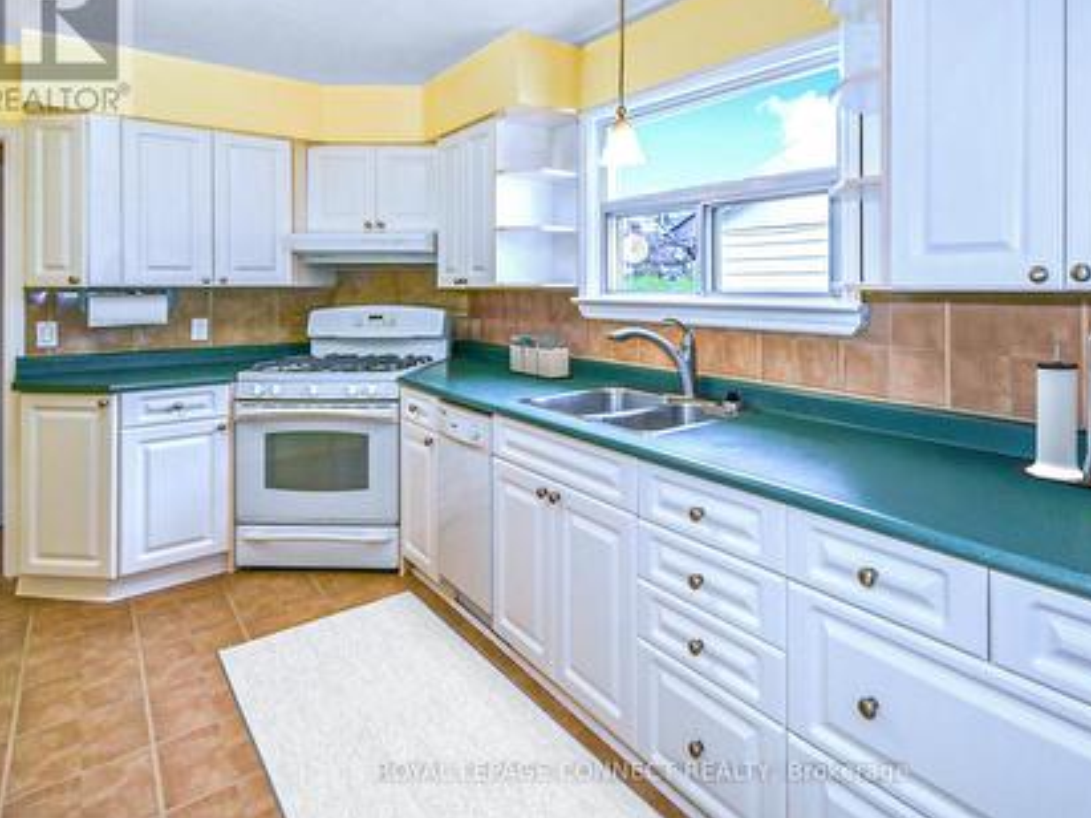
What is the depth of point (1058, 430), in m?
1.532
